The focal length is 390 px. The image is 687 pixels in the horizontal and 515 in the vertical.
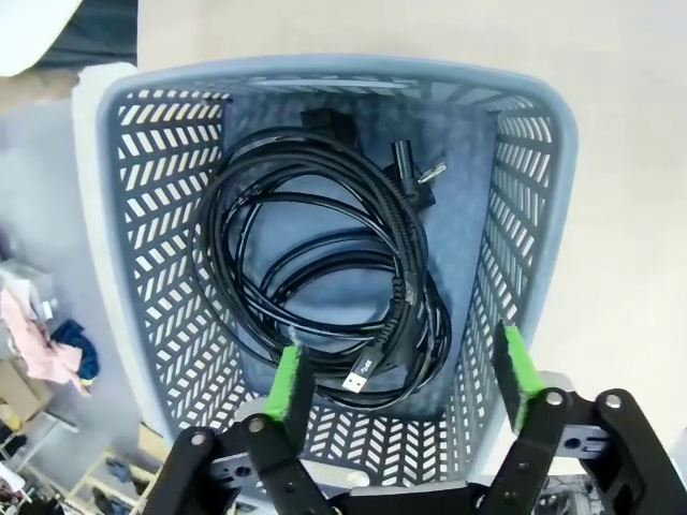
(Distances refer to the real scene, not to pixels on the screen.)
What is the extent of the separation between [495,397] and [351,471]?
0.536 feet

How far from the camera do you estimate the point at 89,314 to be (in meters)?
1.81

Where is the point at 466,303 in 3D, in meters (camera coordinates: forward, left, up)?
(0.297, -0.096, -0.031)

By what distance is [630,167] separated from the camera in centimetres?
22.7

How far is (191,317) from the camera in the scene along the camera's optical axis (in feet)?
0.91

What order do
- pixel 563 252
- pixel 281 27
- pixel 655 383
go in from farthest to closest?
pixel 655 383 → pixel 563 252 → pixel 281 27

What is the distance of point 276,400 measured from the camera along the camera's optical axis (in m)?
0.11

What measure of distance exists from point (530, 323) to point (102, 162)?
0.23m

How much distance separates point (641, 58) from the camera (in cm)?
19.3

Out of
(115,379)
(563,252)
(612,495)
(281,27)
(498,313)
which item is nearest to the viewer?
(612,495)

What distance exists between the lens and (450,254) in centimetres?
28.4

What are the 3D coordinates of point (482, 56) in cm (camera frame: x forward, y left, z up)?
(22.5, -9.2, 13.9)

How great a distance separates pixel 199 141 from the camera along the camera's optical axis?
0.25 metres

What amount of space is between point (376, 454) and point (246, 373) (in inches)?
5.88

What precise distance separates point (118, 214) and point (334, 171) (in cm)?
13.4

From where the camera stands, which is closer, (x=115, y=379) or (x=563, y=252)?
(x=563, y=252)

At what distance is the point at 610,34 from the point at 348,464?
39.6 cm

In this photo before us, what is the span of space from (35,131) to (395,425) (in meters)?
2.09

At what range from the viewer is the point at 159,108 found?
0.657 feet

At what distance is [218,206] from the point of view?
0.27 meters

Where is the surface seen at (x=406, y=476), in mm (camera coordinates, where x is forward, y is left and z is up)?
(291, -51, -179)

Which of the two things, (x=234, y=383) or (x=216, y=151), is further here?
(x=234, y=383)

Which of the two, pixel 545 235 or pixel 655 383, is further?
pixel 655 383
